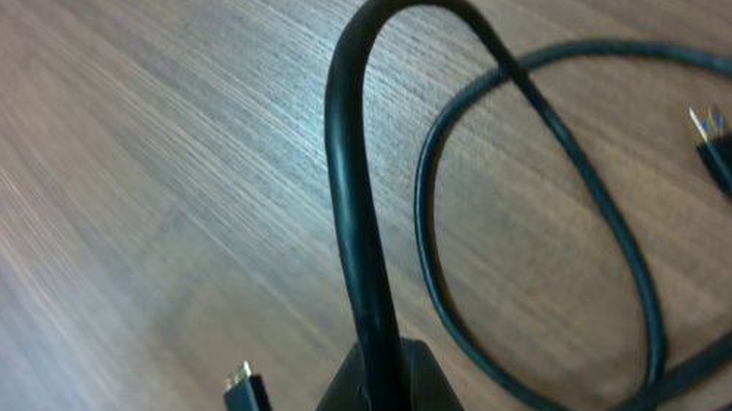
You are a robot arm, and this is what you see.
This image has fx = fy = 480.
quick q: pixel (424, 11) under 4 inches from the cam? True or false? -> false
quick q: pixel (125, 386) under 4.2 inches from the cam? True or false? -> false
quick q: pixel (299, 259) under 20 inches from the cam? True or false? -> true
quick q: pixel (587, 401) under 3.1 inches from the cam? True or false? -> false
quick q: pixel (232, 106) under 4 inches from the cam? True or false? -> false
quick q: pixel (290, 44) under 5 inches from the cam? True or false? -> false
